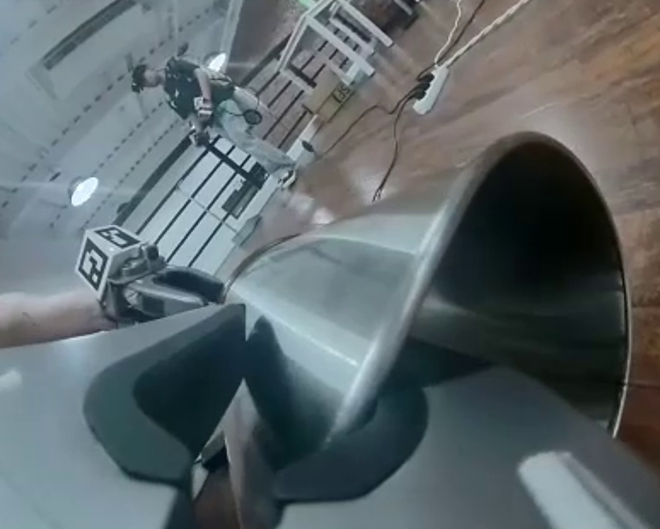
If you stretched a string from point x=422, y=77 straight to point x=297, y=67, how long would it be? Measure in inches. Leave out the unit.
90.2
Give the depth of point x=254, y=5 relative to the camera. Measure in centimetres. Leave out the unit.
283.1
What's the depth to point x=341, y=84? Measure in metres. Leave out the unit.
1.913
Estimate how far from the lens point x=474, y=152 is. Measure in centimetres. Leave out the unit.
44.9
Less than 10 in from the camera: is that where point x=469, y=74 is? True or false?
false
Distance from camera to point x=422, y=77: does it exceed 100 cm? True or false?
false
